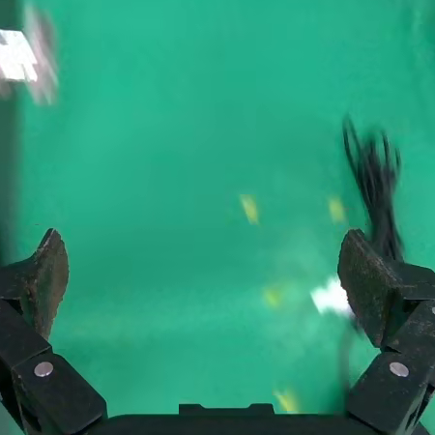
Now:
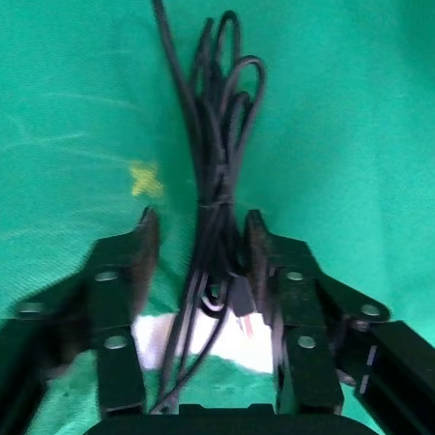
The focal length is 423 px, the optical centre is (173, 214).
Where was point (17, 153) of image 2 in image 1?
[271, 187]
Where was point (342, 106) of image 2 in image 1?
[430, 173]
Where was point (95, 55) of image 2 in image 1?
[308, 144]
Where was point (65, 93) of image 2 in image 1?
[294, 160]
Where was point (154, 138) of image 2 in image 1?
[337, 184]
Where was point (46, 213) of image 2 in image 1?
[284, 217]
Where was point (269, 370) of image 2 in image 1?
hidden
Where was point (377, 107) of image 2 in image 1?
out of view
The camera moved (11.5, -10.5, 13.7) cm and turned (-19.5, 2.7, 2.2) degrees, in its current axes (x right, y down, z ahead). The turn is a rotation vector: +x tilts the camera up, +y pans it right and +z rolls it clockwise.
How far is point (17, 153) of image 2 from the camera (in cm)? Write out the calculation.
Same point in image 1: (271, 187)
Lens distortion: small
Without the rotation = (271, 187) rotated by (19.5, -2.7, -2.2) degrees = (253, 30)
Disparity in x = 253 − 17 = 236 px
Pixels from centre = 253 − 173 = 80 px
Depth = (focal length × move right − pixels from centre × move ahead) ÷ disparity = (423 × 11.5 − 80 × 13.7) ÷ 236 = (4864.5 − 1096) ÷ 236 = 3768.5 ÷ 236 = 16.0 cm
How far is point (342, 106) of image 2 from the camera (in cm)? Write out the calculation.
Same point in image 1: (430, 173)
Lens distortion: small
Without the rotation = (430, 173) rotated by (19.5, -2.7, -2.2) degrees = (423, 9)
Disparity in y = 9 − 106 = -97 px
Pixels from centre = 9 − 214 = -205 px
Depth = (focal length × move down − pixels from centre × move ahead) ÷ disparity = (423 × (-10.5) − (-205) × 13.7) ÷ (-97) = (-4441.5 − (-2808.5)) ÷ (-97) = -1633 ÷ (-97) = 16.8 cm
